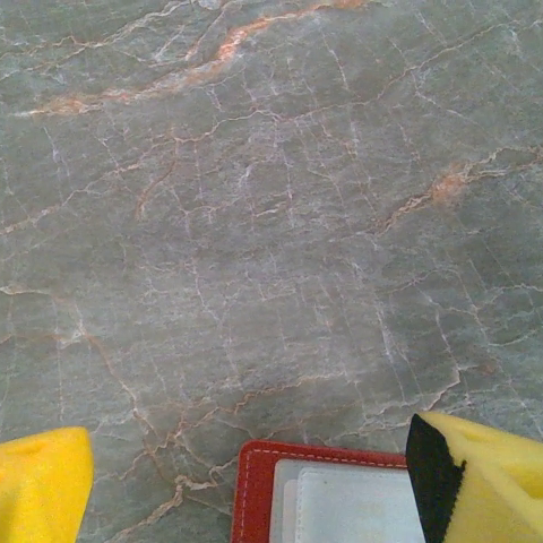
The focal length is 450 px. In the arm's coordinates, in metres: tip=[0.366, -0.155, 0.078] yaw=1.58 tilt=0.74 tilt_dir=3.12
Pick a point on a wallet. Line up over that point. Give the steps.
Wallet: at (257, 497)
Where the gripper would land: (245, 424)
Error right in the image ~ 0.004 m
Error up in the image ~ -0.023 m
Image right, in the arm's axes = (cos(yaw), sin(yaw)) = (cos(1.58), sin(1.58)) = (-0.009, 1.000)
Image up, in the arm's axes = (-sin(yaw), cos(yaw)) = (-1.000, -0.009)
Move = error right * image right + error up * image up = 0.004 * (-0.009, 1.000) + (-0.023) * (-1.000, -0.009) = (0.023, 0.004) m
Goal = tip + move = (0.366, -0.155) + (0.023, 0.004) = (0.389, -0.151) m
Distance to move = sqrt(0.023**2 + 0.004**2) = 0.023 m
Already lined up (within 0.02 m)? 0.023 >= 0.02, so no
